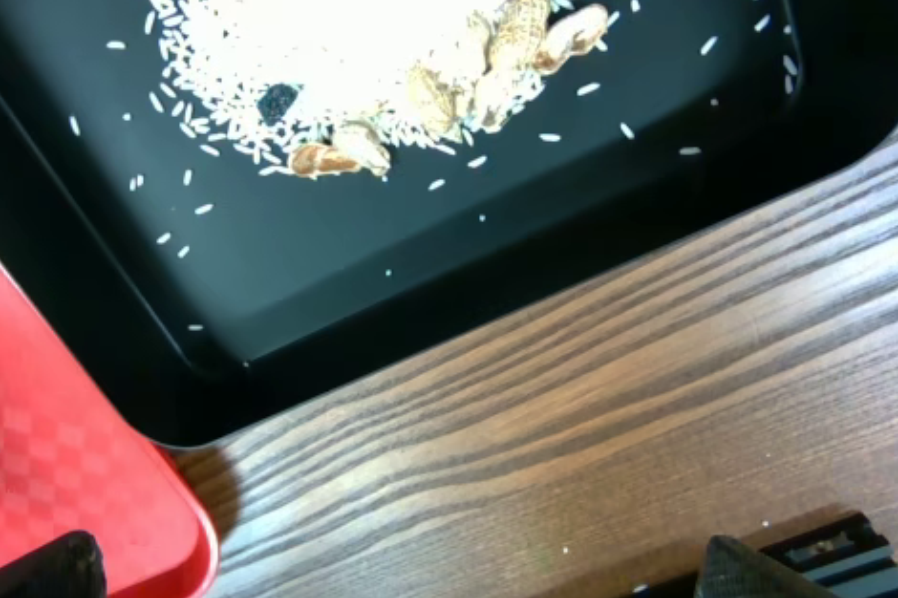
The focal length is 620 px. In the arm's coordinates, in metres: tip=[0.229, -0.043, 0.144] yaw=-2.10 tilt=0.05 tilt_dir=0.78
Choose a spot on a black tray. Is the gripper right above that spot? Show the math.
Black tray: pixel (348, 268)
Spot straight below the gripper: (420, 266)
Offset right in the image ≈ -0.027 m
Offset up in the image ≈ -0.002 m
Image right, in the arm's axes = (cos(yaw), sin(yaw)) = (cos(-2.10), sin(-2.10)) = (-0.505, -0.863)
Image up, in the arm's axes = (-sin(yaw), cos(yaw)) = (0.863, -0.505)
Move = offset right · image right + offset up · image up = -0.027 · (-0.505, -0.863) + (-0.002) · (0.863, -0.505) = (0.012, 0.024) m
Goal = tip + move = (0.229, -0.043) + (0.012, 0.024) = (0.241, -0.019) m
Length of the move = √(0.012² + 0.024²) = 0.027 m
Lined up (within 0.02 m)? 0.027 ≥ 0.02, so no
